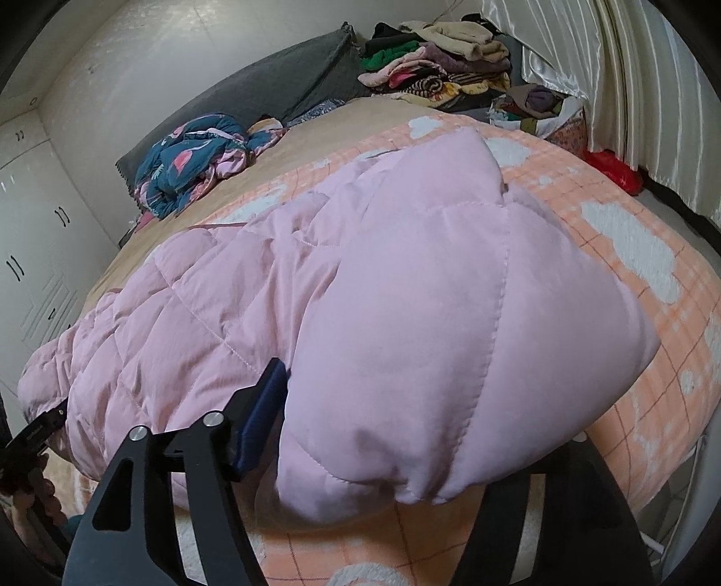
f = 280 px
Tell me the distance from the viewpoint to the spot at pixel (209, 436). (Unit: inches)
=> 2.4 in
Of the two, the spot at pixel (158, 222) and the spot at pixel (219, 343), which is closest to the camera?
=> The spot at pixel (219, 343)
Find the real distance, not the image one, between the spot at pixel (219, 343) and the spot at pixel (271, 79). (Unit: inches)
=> 83.3 in
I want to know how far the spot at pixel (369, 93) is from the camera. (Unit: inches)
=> 63.1 in
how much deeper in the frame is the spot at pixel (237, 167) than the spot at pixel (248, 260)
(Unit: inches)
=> 33.3 in
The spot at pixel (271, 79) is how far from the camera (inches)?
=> 57.2 in
